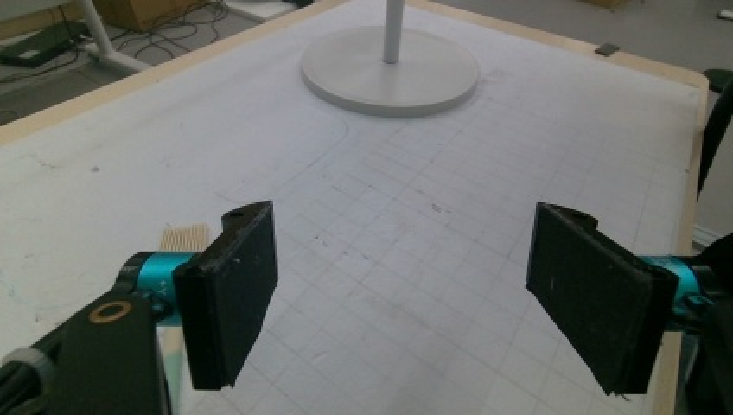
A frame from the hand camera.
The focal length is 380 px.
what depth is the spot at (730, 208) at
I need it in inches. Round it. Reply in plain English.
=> In camera coordinates, the spot at (730, 208) has a depth of 44 inches.
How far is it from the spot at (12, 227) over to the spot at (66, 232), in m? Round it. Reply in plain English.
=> As the crow flies, the spot at (12, 227) to the spot at (66, 232) is 0.04 meters.
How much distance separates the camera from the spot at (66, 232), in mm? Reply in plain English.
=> The depth of the spot at (66, 232) is 264 millimeters.
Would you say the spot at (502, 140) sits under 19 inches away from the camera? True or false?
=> True
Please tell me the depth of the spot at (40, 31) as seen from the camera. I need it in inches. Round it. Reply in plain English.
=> In camera coordinates, the spot at (40, 31) has a depth of 72 inches.
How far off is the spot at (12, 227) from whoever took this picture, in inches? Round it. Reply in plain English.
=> The spot at (12, 227) appears at a camera distance of 10 inches.
